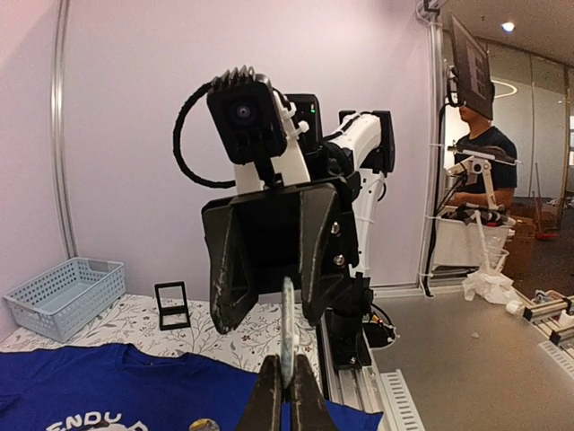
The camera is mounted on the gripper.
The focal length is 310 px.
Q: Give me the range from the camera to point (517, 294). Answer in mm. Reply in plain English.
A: Point (517, 294) is at a depth of 658mm.
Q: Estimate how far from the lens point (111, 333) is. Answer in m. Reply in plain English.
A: Point (111, 333) is at a depth of 0.56m.
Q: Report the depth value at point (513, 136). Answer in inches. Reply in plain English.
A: Point (513, 136) sits 131in from the camera.
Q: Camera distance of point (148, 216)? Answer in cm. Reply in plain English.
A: Point (148, 216) has a depth from the camera of 76cm.
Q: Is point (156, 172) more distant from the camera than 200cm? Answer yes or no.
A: no
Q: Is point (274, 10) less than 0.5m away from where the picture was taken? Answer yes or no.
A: no
